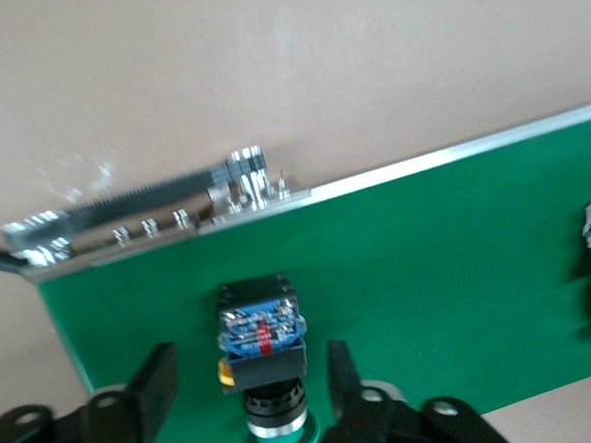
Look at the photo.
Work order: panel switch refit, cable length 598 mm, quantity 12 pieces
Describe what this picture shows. A robot gripper's black fingers reach over a green board with a metal edge, where an electrical push-button switch lies near a metal fitting on a beige surface.
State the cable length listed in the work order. The cable length listed is 598 mm.
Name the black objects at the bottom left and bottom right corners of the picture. gripper fingers
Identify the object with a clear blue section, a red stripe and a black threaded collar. a push-button switch
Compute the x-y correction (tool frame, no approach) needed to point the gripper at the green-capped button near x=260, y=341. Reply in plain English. 0.1 inches to the right and 0.3 inches up in the end effector's frame.
